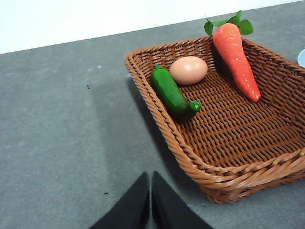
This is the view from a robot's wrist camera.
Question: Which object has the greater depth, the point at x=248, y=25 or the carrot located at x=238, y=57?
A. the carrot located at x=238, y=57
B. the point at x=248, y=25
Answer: B

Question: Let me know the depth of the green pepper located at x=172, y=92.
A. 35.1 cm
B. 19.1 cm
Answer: A

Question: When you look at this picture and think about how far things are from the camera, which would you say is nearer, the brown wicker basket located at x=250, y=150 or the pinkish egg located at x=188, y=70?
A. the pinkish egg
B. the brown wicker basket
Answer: B

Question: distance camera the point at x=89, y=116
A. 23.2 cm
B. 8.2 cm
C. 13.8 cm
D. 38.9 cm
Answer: D

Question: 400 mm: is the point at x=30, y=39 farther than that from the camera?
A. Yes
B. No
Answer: A

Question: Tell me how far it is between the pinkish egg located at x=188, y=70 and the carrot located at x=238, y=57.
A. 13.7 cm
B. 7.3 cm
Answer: B

